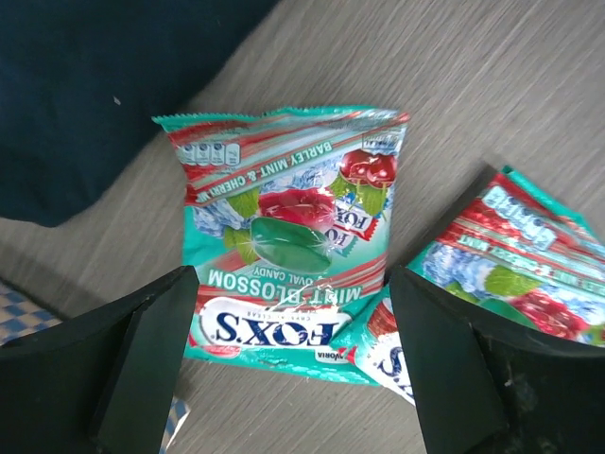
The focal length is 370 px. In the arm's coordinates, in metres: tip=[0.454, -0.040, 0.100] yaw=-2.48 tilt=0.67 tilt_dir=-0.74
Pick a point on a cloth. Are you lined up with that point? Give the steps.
Cloth: at (95, 85)
Where the gripper would land if it went straight down: (308, 239)
Gap right in the picture ≈ -0.117 m
Gap up in the picture ≈ 0.084 m
Picture right, in the arm's axes = (cos(yaw), sin(yaw)) = (cos(-2.48), sin(-2.48)) = (-0.789, -0.614)
Picture up, in the arm's axes = (-sin(yaw), cos(yaw)) = (0.614, -0.789)
Move = gap right × picture right + gap up × picture up = -0.117 × (-0.789, -0.614) + 0.084 × (0.614, -0.789) = (0.144, 0.006) m
Target = tip + move = (0.454, -0.040) + (0.144, 0.006) = (0.598, -0.034) m
Distance to move = √(0.144² + 0.006²) = 0.144 m
Lined up (within 0.02 m)? 0.144 ≥ 0.02, so no
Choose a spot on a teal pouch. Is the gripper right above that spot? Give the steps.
Teal pouch: at (284, 274)
Where the gripper would land if it went straight down: (308, 239)
Gap right in the picture ≈ -0.015 m
Gap up in the picture ≈ -0.023 m
Picture right, in the arm's axes = (cos(yaw), sin(yaw)) = (cos(-2.48), sin(-2.48)) = (-0.789, -0.614)
Picture up, in the arm's axes = (-sin(yaw), cos(yaw)) = (0.614, -0.789)
Move = gap right × picture right + gap up × picture up = -0.015 × (-0.789, -0.614) + (-0.023) × (0.614, -0.789) = (-0.002, 0.027) m
Target = tip + move = (0.454, -0.040) + (-0.002, 0.027) = (0.452, -0.013) m
Distance to move = √((-0.002)² + 0.027²) = 0.027 m
Lined up (within 0.02 m)? 0.027 ≥ 0.02, so no
